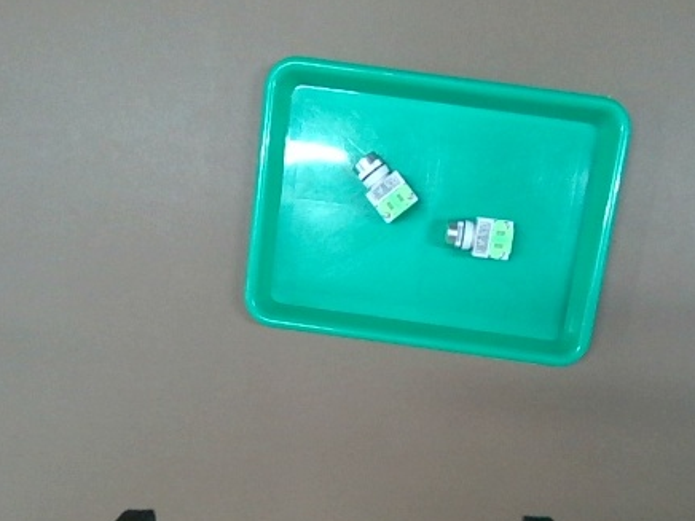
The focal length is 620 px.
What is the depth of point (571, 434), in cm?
63.9
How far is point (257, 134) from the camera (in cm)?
59.7
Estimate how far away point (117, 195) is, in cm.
61.1
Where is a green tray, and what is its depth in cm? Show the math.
Pixel: (530, 156)
Edges: (257, 186), (609, 235)
Apparent size = sqrt((609 - 257)^2 + (235 - 186)^2) = 355 px
Real size ≈ 33.5 cm
Depth = focal length * real size / apparent size = 620 * 33.5 / 355 = 58.5 cm
